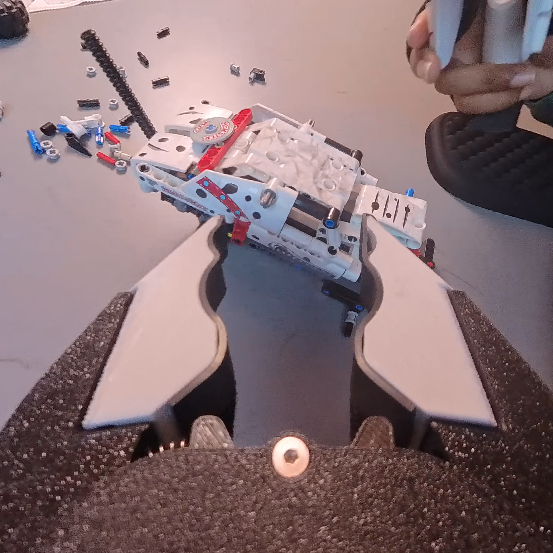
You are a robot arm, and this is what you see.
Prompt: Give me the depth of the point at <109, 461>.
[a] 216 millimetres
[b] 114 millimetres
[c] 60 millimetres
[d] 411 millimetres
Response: c

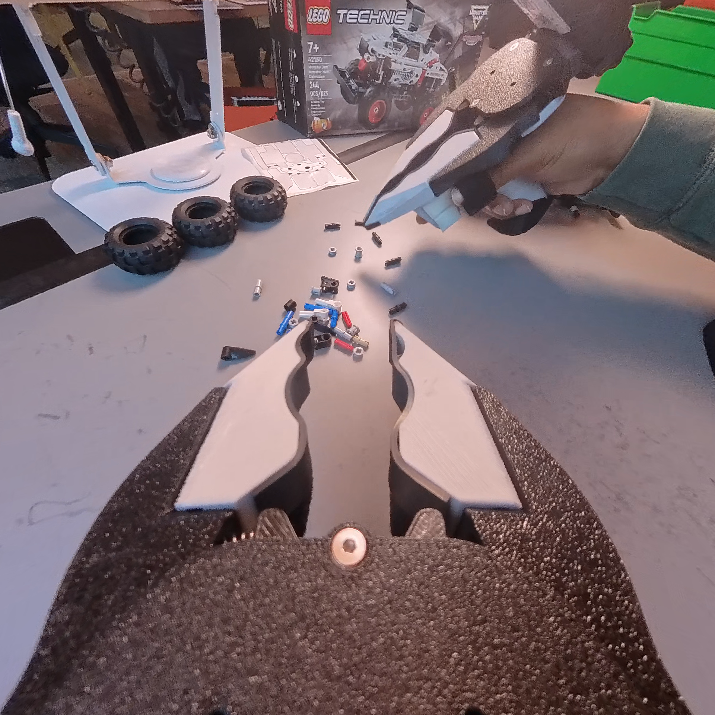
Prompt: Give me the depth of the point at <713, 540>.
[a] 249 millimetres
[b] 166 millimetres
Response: b

